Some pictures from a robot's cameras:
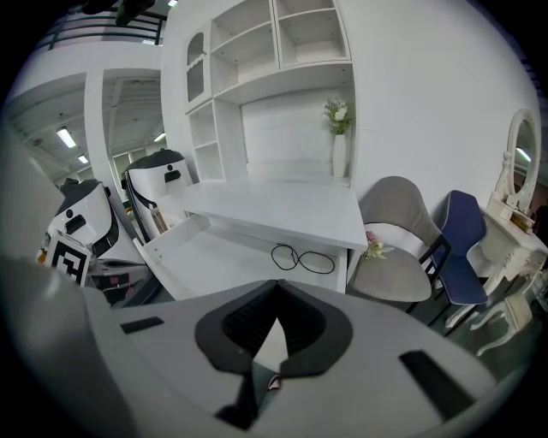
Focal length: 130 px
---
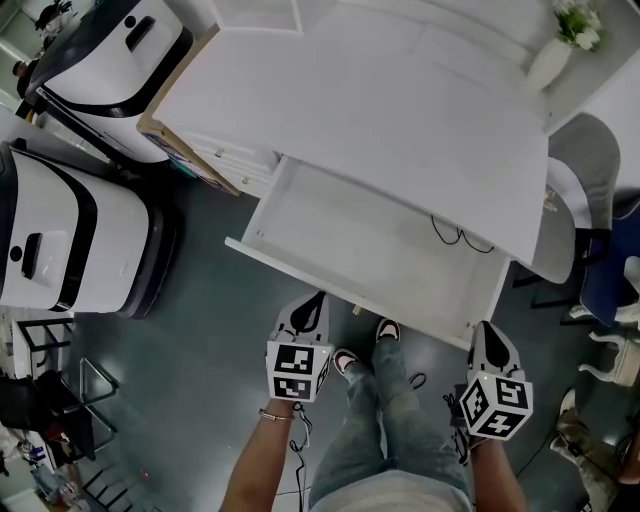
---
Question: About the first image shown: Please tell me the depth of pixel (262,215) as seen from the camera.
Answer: 0.328 metres

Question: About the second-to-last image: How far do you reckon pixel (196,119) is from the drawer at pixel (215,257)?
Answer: 0.953 metres

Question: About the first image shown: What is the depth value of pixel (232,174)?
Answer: 0.794 metres

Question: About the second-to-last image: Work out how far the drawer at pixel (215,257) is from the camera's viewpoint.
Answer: 0.379 metres

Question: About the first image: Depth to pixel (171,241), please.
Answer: 0.394 metres

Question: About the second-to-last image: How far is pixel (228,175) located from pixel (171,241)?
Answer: 0.521 metres

